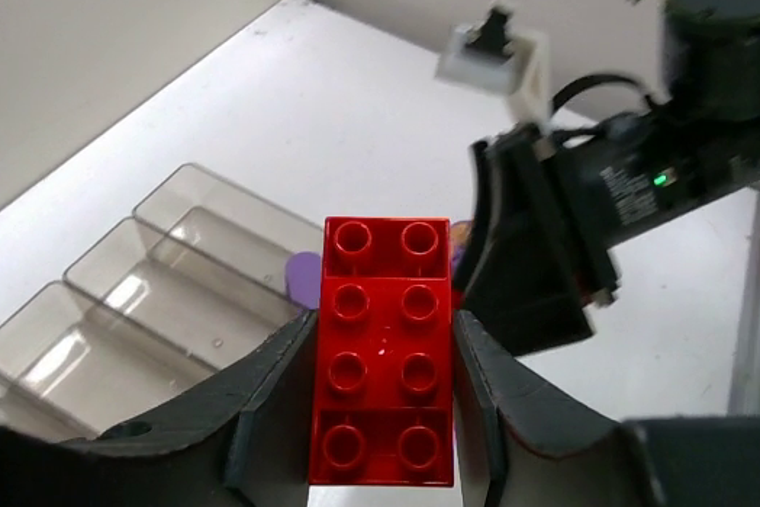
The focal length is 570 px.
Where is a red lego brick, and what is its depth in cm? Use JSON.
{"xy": [383, 381], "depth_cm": 12.6}
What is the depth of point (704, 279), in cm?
61.9
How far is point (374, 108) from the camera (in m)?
0.707
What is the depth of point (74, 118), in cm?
57.8
